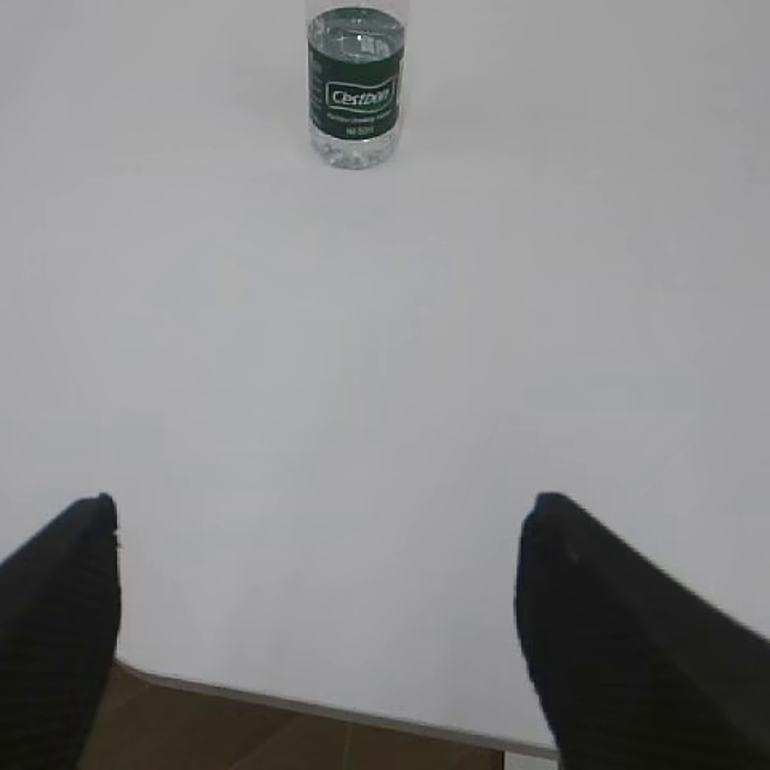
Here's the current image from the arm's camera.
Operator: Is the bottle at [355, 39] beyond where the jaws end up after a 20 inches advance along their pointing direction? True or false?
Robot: false
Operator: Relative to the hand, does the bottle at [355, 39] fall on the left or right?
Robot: right
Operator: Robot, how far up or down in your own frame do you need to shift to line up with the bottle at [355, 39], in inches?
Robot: up 2.0
